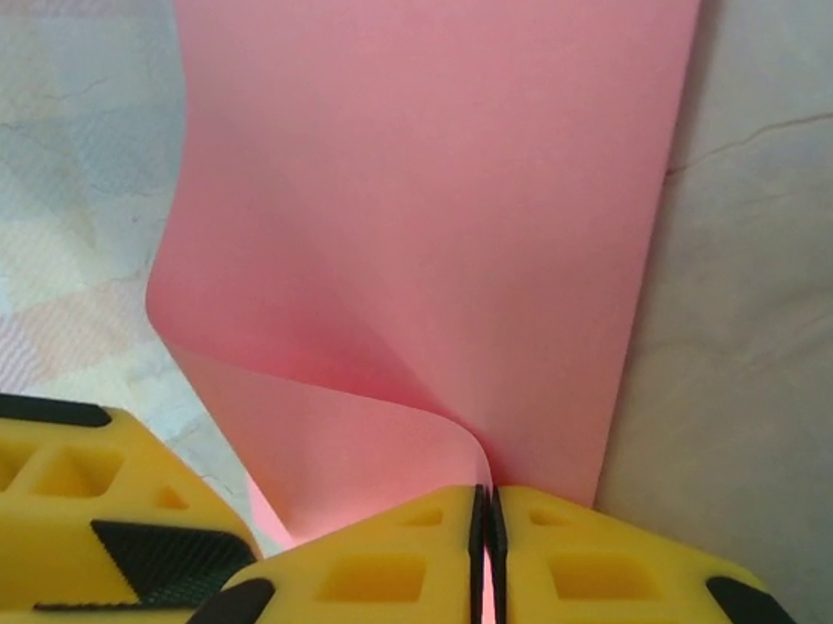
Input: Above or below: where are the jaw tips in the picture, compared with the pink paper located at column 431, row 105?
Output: The jaw tips appear below the pink paper located at column 431, row 105 in the picture.
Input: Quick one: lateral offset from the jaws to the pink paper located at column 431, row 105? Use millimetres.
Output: 7 mm to the left.
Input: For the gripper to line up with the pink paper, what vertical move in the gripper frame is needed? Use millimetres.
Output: You need 60 mm up.
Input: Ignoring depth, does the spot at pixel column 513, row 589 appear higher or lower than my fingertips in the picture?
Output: In the picture, the spot at pixel column 513, row 589 appears lower than the fingertips.
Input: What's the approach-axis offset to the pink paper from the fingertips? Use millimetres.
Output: Roughly 12 mm.
